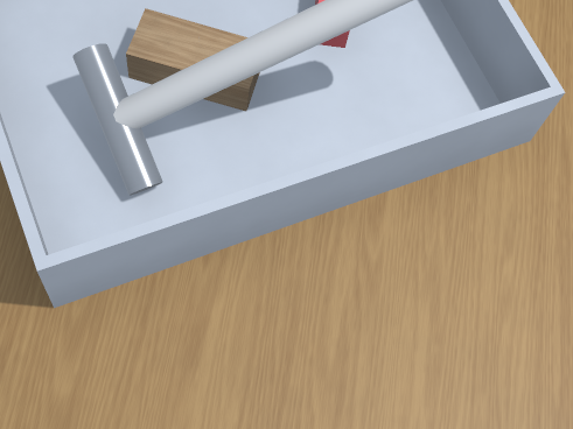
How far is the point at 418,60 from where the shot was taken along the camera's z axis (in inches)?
28.96

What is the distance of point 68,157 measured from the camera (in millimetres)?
666

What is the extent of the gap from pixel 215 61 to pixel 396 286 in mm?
213

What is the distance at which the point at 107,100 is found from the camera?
2.079ft

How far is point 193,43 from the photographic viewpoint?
68.0cm

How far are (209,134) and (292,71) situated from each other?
0.300ft

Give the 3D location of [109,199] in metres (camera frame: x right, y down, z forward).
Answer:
(-0.133, -0.011, 0.655)

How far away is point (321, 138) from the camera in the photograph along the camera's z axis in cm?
69.5

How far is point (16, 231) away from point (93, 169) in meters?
0.07

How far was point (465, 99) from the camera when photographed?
0.72 meters

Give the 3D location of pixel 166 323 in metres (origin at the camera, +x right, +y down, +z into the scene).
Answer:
(-0.086, 0.078, 0.623)

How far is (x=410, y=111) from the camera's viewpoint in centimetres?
71.4

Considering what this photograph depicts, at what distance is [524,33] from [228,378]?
0.34 metres

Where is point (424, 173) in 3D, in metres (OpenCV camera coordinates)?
(0.108, -0.033, 0.682)

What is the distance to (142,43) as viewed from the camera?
675 mm

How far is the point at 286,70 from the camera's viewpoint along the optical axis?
2.356ft
